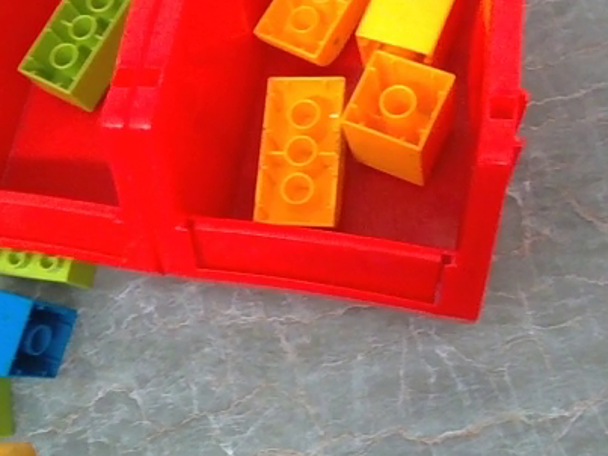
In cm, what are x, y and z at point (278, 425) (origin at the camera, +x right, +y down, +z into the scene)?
(-1.0, 8.0, 23.6)

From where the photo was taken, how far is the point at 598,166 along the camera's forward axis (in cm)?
23.5

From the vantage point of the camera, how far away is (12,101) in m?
0.30

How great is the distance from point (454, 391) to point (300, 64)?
15.7 centimetres

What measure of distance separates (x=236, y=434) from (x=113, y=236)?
93 mm

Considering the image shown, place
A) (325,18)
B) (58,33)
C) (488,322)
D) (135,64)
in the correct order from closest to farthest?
(135,64), (488,322), (325,18), (58,33)

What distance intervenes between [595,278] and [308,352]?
118 mm

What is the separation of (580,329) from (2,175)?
0.27m

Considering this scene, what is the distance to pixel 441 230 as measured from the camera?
0.24 metres

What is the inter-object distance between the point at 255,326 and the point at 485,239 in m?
0.11

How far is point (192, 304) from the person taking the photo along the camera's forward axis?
0.26 metres

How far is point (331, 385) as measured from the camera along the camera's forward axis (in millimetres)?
236

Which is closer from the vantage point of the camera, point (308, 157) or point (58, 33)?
point (308, 157)

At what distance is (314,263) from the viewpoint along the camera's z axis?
209 mm

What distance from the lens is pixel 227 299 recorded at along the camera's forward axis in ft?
0.84

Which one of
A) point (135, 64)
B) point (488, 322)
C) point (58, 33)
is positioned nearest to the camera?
point (135, 64)

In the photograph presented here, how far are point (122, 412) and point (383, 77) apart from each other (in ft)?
0.58

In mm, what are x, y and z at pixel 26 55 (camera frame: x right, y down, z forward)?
(-136, -85, 301)

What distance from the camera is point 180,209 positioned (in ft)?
0.71

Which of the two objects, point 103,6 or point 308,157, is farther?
point 103,6

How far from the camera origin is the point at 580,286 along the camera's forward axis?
22.4cm

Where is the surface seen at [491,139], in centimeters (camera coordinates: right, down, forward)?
(5.4, -2.5, 16.7)

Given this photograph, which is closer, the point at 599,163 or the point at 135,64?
the point at 135,64
